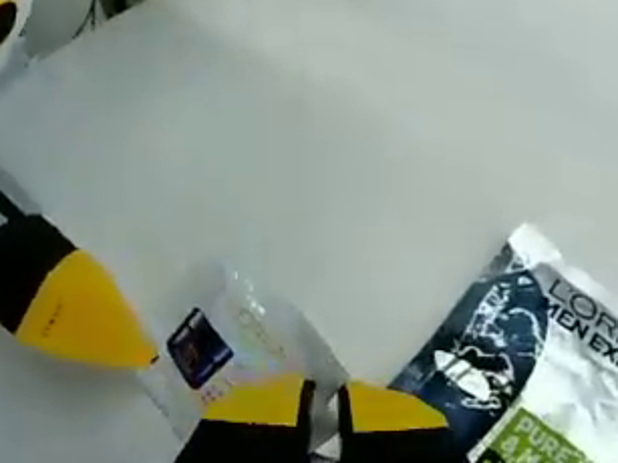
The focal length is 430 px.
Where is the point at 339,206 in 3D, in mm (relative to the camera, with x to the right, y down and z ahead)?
(13, -11, 187)

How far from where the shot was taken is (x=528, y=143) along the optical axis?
0.637ft

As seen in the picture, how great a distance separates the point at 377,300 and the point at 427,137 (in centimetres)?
9.2

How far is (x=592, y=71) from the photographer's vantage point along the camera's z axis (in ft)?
0.730

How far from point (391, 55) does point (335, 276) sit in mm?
157

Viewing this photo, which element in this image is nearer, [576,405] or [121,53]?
[576,405]

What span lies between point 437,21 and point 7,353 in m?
0.338

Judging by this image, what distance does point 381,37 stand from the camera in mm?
262

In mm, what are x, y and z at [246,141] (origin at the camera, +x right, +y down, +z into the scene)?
(-33, -47, 218)

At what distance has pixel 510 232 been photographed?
6.60 inches

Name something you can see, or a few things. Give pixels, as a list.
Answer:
- small clear sachet (232, 339)

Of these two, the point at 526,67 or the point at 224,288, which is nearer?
the point at 224,288

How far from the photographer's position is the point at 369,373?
0.473 feet

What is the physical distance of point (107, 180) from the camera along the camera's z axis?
21.7 cm

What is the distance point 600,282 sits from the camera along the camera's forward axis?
5.78 inches

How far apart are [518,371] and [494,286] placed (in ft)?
0.117

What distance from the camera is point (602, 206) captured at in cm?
16.7
